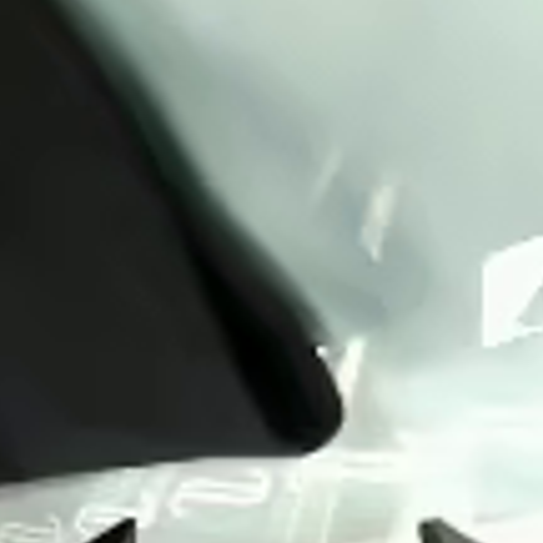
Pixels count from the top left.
> Camera distance of the spot at (37, 515)?
That's 28.9 centimeters.
> Tell me if the spot at (228, 394) is beyond 30 centimeters from the camera. Reply YES or NO.
NO
> The spot at (82, 12) — depth?
That's 16.7 centimeters.
